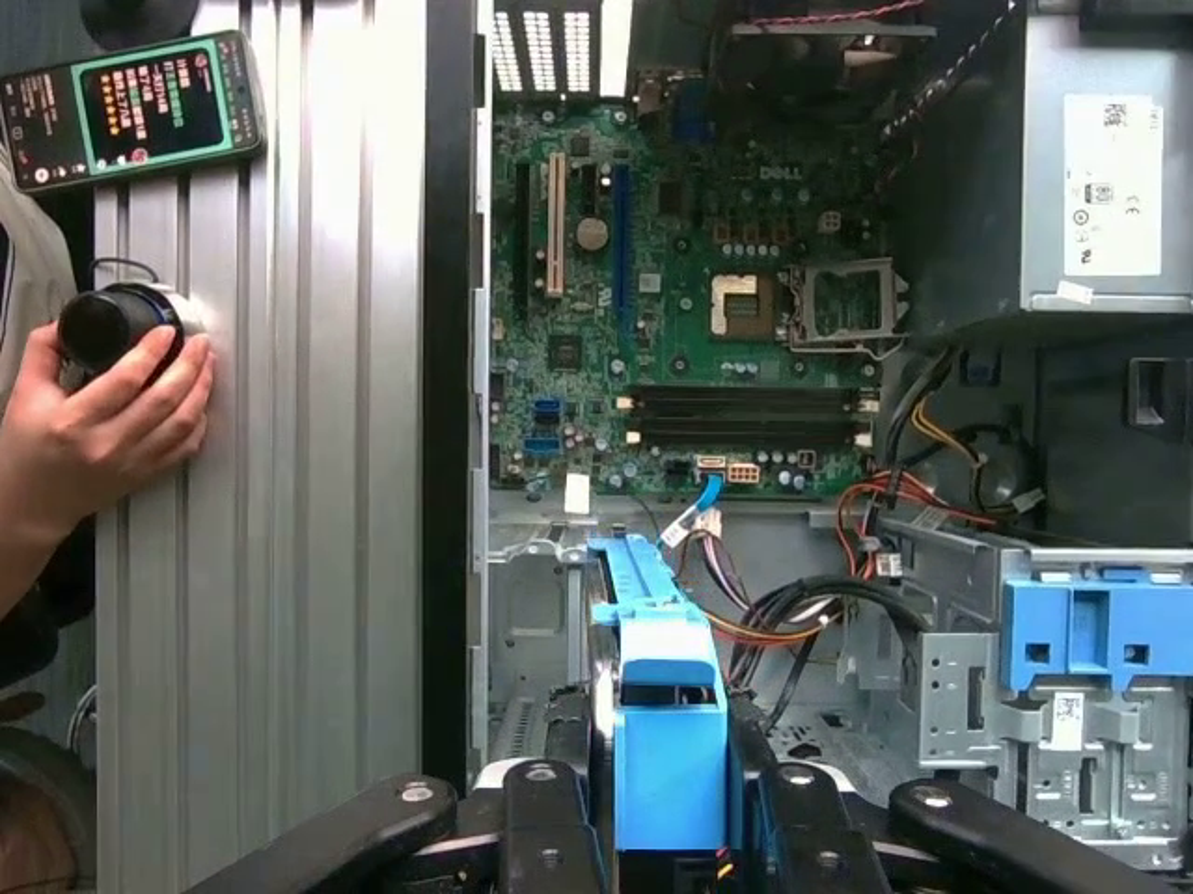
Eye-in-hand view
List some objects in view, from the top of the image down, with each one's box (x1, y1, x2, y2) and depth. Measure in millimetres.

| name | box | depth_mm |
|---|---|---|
| black smartphone | [0, 32, 265, 194] | 460 |
| green motherboard | [490, 104, 897, 499] | 461 |
| black cable bundle | [882, 346, 958, 469] | 448 |
| black cable bundle | [898, 423, 1022, 469] | 472 |
| black cable bundle | [729, 576, 928, 728] | 426 |

